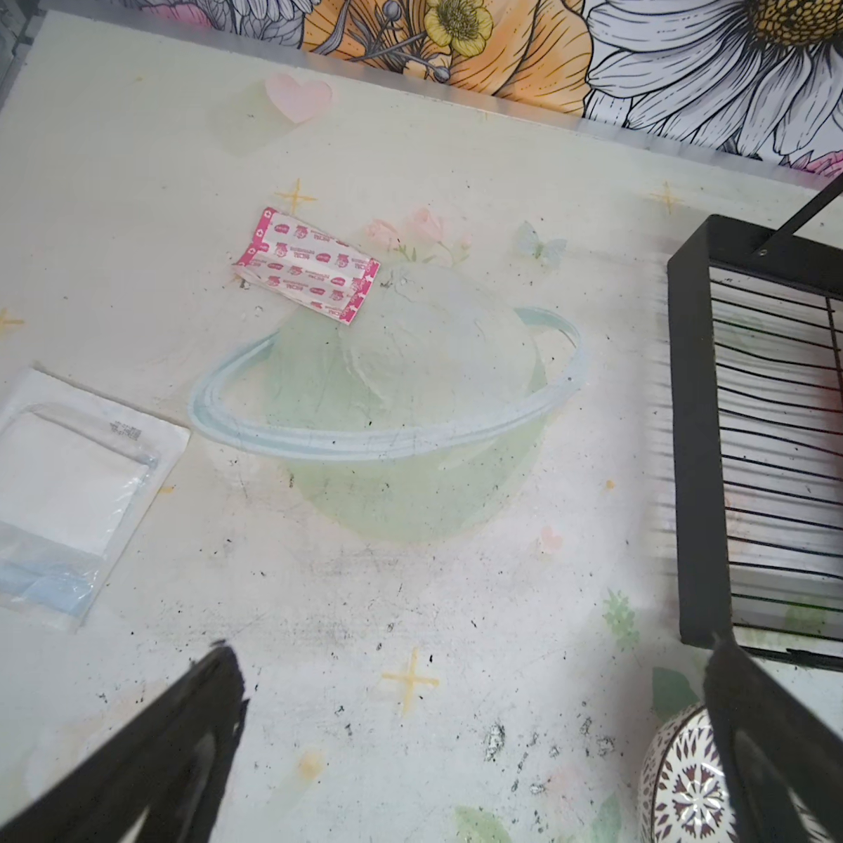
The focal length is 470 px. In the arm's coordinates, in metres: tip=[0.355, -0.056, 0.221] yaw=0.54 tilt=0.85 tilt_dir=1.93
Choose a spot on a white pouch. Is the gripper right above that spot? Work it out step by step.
White pouch: at (22, 534)
Spot straight below the gripper: (402, 629)
Gap right in the picture ≈ -0.208 m
Gap up in the picture ≈ 0.048 m
Picture right, in the arm's axes = (cos(yaw), sin(yaw)) = (cos(0.54), sin(0.54)) = (0.858, 0.514)
Picture up, in the arm's axes = (-sin(yaw), cos(yaw)) = (-0.514, 0.858)
Move = gap right × picture right + gap up × picture up = -0.208 × (0.858, 0.514) + 0.048 × (-0.514, 0.858) = (-0.203, -0.066) m
Goal = tip + move = (0.355, -0.056) + (-0.203, -0.066) = (0.152, -0.122) m
Distance to move = √((-0.203)² + (-0.066)²) = 0.213 m
Lined up (within 0.02 m)? 0.213 ≥ 0.02, so no
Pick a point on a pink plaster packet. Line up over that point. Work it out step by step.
Pink plaster packet: at (293, 258)
Spot straight below the gripper: (402, 629)
Gap right in the picture ≈ -0.089 m
Gap up in the picture ≈ 0.231 m
Picture right, in the arm's axes = (cos(yaw), sin(yaw)) = (cos(0.54), sin(0.54)) = (0.858, 0.514)
Picture up, in the arm's axes = (-sin(yaw), cos(yaw)) = (-0.514, 0.858)
Move = gap right × picture right + gap up × picture up = -0.089 × (0.858, 0.514) + 0.231 × (-0.514, 0.858) = (-0.195, 0.152) m
Goal = tip + move = (0.355, -0.056) + (-0.195, 0.152) = (0.160, 0.096) m
Distance to move = √((-0.195)² + 0.152²) = 0.247 m
Already lined up (within 0.02 m)? 0.247 ≥ 0.02, so no
